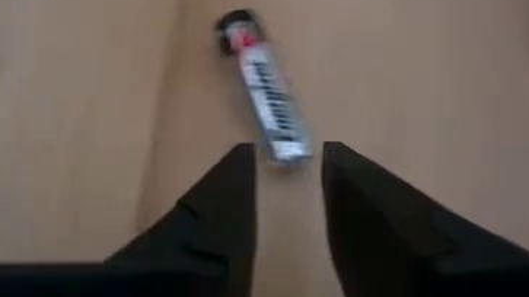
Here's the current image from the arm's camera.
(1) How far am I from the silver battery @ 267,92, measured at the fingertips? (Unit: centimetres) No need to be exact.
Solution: Measured from the fingertips, the silver battery @ 267,92 is 4 centimetres away.
